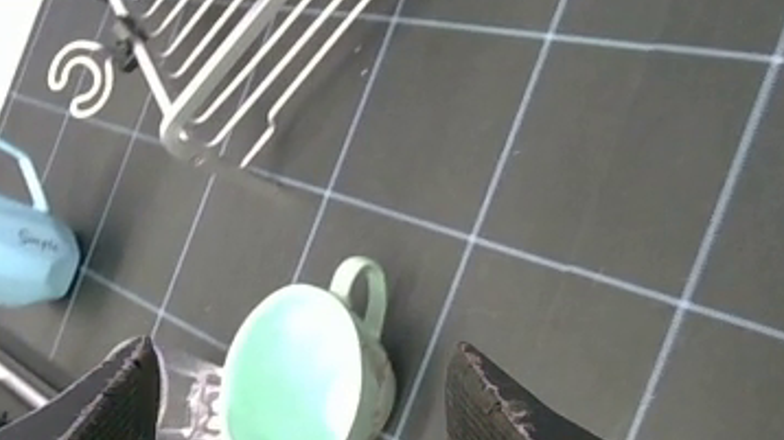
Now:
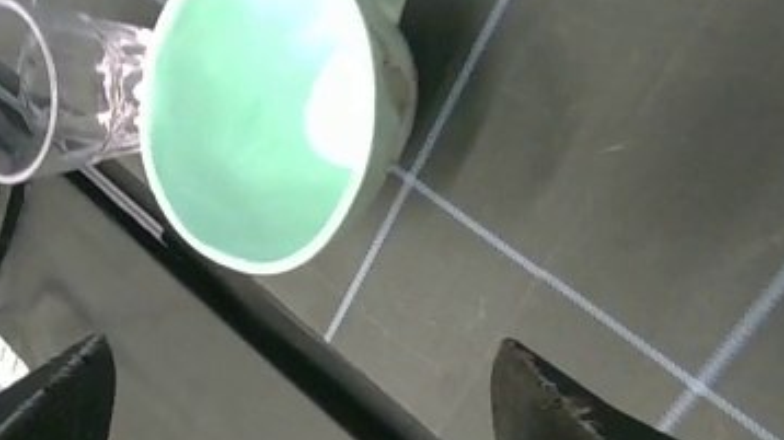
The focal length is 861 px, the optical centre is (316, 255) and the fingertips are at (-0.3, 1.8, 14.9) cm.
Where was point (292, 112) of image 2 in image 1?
[315, 405]
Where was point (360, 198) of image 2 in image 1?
[353, 435]
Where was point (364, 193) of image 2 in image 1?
[357, 433]
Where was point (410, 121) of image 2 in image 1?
[390, 397]
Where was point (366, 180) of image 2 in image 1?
[357, 422]
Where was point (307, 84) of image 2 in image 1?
[324, 387]
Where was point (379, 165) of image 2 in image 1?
[366, 413]
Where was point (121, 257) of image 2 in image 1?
out of view
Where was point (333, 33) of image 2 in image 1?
[338, 352]
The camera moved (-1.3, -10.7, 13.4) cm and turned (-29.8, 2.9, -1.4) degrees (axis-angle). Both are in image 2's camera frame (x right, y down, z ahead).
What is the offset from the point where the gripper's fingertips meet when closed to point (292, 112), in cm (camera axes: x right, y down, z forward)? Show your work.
In image 1: (315, 405)
Lens distortion: small
With the camera's turn undone = (315, 405) rotated by (29.8, -2.9, 1.4) degrees = (271, -58)
Disparity in y = -58 − 112 = -170 px
Pixels from centre = -58 − 255 = -313 px
Depth = (focal length × move down − pixels from centre × move ahead) ÷ disparity = (861 × (-10.7) − (-313) × 13.4) ÷ (-170) = (-9212.7 − (-4194.2)) ÷ (-170) = -5018.5 ÷ (-170) = 29.5 cm
Right of the camera = (x − centre x) × depth ÷ focal length = (292 − 316) × 29.5 ÷ 861 = -0.8 cm
Down from the camera = (y − centre y) × depth ÷ focal length = (112 − 255) × 29.5 ÷ 861 = -4.9 cm
Offset = (right, down, depth) − fingertips = (-0.8, -4.9, 29.5) − (-0.3, 1.8, 14.9) = (-0.5, -6.7, 14.6) cm
Is that point where the fingertips would close? no
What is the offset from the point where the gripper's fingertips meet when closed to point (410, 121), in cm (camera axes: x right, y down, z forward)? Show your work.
In image 1: (390, 397)
Lens distortion: small
With the camera's turn undone = (390, 397) rotated by (29.8, -2.9, 1.4) degrees = (350, -64)
Disparity in y = -64 − 121 = -185 px
Pixels from centre = -64 − 255 = -319 px
Depth = (focal length × move down − pixels from centre × move ahead) ÷ disparity = (861 × (-10.7) − (-319) × 13.4) ÷ (-185) = (-9212.7 − (-4274.6)) ÷ (-185) = -4938.1 ÷ (-185) = 26.7 cm
Right of the camera = (x − centre x) × depth ÷ focal length = (410 − 316) × 26.7 ÷ 861 = 2.9 cm
Down from the camera = (y − centre y) × depth ÷ focal length = (121 − 255) × 26.7 ÷ 861 = -4.2 cm
Offset = (right, down, depth) − fingertips = (2.9, -4.2, 26.7) − (-0.3, 1.8, 14.9) = (3.2, -6.0, 11.8) cm
Is that point where the fingertips would close? no
